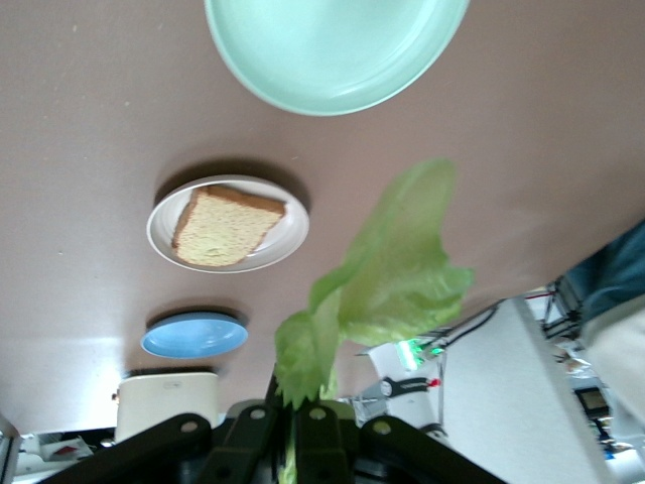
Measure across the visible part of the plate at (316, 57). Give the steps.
True size ≈ 18.2 cm
Edge pixels: (223, 57), (436, 57)
Size in the image = 436 - 223 = 213 px
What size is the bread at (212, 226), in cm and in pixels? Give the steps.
True size ≈ 11.0 cm
Edge pixels: (179, 218), (262, 239)
Size in the image = √((262 - 179)² + (239 - 218)²) = 86 px
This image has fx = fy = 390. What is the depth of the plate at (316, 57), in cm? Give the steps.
Depth = focal length × true size / size in the image = 390 × 18.2 / 213 = 33.3 cm
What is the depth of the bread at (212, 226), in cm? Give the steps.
Depth = focal length × true size / size in the image = 390 × 11.0 / 86 = 49.9 cm
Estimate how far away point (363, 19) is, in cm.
32.2
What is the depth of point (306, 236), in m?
0.587
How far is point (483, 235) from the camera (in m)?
0.678
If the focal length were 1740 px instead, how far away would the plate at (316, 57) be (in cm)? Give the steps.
Depth = focal length × true size / size in the image = 1740 × 18.2 / 213 = 148.7 cm
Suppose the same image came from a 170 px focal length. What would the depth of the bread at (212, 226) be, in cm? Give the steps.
Depth = focal length × true size / size in the image = 170 × 11.0 / 86 = 21.7 cm
